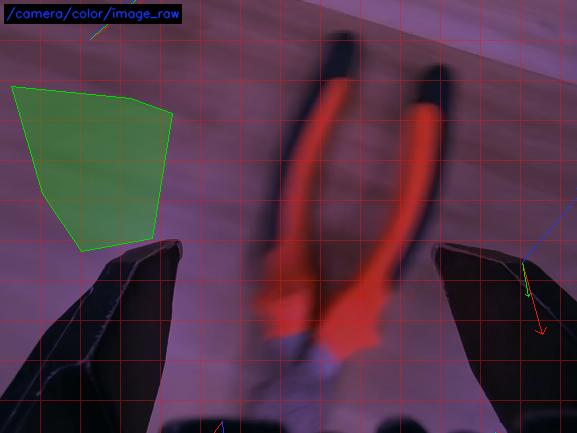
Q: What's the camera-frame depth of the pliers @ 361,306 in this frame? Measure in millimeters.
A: 137
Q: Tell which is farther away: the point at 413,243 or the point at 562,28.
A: point at 562,28
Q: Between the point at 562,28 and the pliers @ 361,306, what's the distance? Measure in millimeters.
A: 141
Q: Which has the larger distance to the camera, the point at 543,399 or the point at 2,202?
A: point at 2,202
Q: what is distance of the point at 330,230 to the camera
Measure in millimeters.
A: 155
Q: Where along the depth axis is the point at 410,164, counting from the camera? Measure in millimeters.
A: 148
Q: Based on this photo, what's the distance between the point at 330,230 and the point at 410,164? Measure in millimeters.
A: 39
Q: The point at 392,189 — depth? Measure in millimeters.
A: 157
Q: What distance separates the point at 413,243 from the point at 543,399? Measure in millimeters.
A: 77
